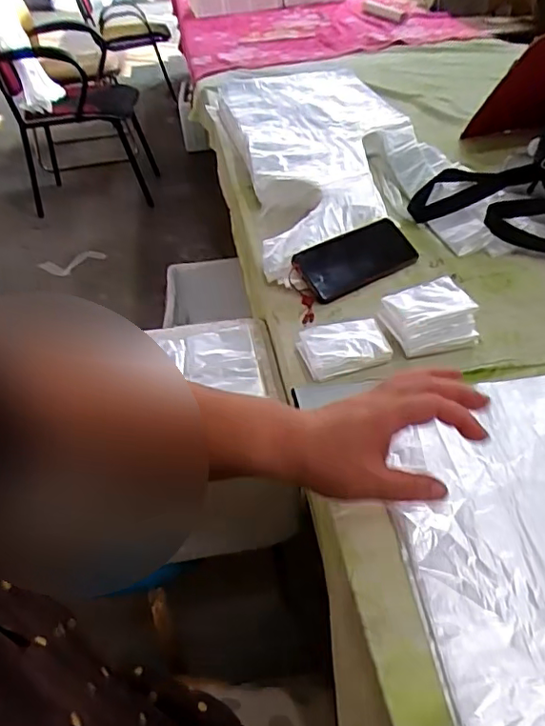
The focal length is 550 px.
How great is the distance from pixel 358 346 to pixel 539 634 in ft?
1.040

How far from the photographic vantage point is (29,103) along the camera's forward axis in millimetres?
2193

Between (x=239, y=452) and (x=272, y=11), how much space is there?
232.0 cm

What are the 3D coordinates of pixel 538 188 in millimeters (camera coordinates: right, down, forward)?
(382, -251, 795)

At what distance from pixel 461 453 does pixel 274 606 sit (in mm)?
702

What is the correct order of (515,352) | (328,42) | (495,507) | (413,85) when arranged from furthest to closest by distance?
(328,42) > (413,85) > (515,352) > (495,507)

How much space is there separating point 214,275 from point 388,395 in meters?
1.326

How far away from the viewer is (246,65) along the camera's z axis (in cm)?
171.0

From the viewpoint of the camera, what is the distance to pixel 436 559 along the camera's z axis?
0.424 m

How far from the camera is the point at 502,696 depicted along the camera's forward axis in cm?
35.0

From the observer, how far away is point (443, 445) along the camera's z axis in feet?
1.667

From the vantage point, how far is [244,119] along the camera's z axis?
121.9 cm

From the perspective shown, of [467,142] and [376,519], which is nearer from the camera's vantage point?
[376,519]

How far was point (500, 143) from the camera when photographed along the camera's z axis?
103.2cm

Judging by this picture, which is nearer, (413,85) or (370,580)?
(370,580)

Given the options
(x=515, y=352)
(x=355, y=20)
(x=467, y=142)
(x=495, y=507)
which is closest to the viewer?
(x=495, y=507)

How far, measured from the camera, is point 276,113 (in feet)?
3.942

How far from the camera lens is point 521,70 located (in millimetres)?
904

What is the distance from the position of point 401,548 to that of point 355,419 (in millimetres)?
117

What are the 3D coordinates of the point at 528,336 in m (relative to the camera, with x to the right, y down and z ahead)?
(0.285, -0.029, 0.617)

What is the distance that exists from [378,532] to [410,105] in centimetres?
112.9

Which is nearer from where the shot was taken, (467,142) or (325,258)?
(325,258)

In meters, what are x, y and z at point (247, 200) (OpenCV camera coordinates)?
(-0.045, -0.293, 0.998)
